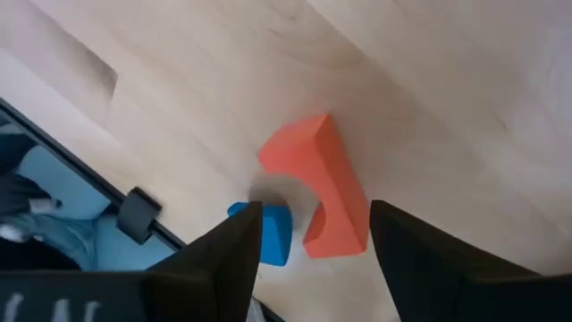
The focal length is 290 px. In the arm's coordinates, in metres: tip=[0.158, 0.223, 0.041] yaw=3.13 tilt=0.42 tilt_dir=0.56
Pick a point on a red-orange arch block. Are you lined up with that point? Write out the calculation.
Red-orange arch block: at (323, 179)
Going straight down, the gripper lands at: (326, 184)
Gap right in the picture ≈ -0.002 m
Gap up in the picture ≈ 0.003 m
Picture right, in the arm's axes = (cos(yaw), sin(yaw)) = (cos(3.13), sin(3.13)) = (-1.000, 0.012)
Picture up, in the arm's axes = (-sin(yaw), cos(yaw)) = (-0.012, -1.000)
Move = gap right × picture right + gap up × picture up = -0.002 × (-1.000, 0.012) + 0.003 × (-0.012, -1.000) = (0.002, -0.003) m
New position = tip + move = (0.158, 0.223) + (0.002, -0.003) = (0.160, 0.220) m
Length of the move = √(0.002² + (-0.003)²) = 0.004 m
Lined up (within 0.02 m)? 0.004 < 0.02, so yes
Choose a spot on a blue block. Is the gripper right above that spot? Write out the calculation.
Blue block: at (273, 234)
Going straight down, the gripper lands at: (326, 184)
Gap right in the picture ≈ -0.028 m
Gap up in the picture ≈ -0.046 m
Picture right, in the arm's axes = (cos(yaw), sin(yaw)) = (cos(3.13), sin(3.13)) = (-1.000, 0.012)
Picture up, in the arm's axes = (-sin(yaw), cos(yaw)) = (-0.012, -1.000)
Move = gap right × picture right + gap up × picture up = -0.028 × (-1.000, 0.012) + (-0.046) × (-0.012, -1.000) = (0.029, 0.046) m
New position = tip + move = (0.158, 0.223) + (0.029, 0.046) = (0.187, 0.269) m
Length of the move = √(0.029² + 0.046²) = 0.054 m
Lined up (within 0.02 m)? 0.054 ≥ 0.02, so no
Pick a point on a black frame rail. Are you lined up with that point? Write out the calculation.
Black frame rail: at (135, 210)
Going straight down, the gripper lands at: (326, 184)
Gap right in the picture ≈ -0.145 m
Gap up in the picture ≈ -0.074 m
Picture right, in the arm's axes = (cos(yaw), sin(yaw)) = (cos(3.13), sin(3.13)) = (-1.000, 0.012)
Picture up, in the arm's axes = (-sin(yaw), cos(yaw)) = (-0.012, -1.000)
Move = gap right × picture right + gap up × picture up = -0.145 × (-1.000, 0.012) + (-0.074) × (-0.012, -1.000) = (0.146, 0.072) m
New position = tip + move = (0.158, 0.223) + (0.146, 0.072) = (0.304, 0.295) m
Length of the move = √(0.146² + 0.072²) = 0.163 m
Lined up (within 0.02 m)? 0.163 ≥ 0.02, so no
